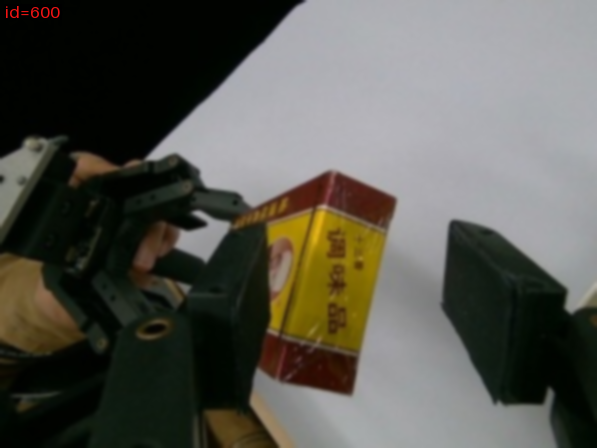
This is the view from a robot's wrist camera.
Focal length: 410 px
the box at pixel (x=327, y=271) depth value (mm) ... 135
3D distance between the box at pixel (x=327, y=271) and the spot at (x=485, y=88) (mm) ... 349
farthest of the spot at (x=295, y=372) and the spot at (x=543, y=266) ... spot at (x=543, y=266)
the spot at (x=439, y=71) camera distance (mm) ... 433
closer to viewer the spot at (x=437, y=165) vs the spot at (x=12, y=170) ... spot at (x=12, y=170)
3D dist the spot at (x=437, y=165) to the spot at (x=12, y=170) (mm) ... 324
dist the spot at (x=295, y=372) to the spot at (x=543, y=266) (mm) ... 248
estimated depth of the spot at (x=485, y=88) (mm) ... 394
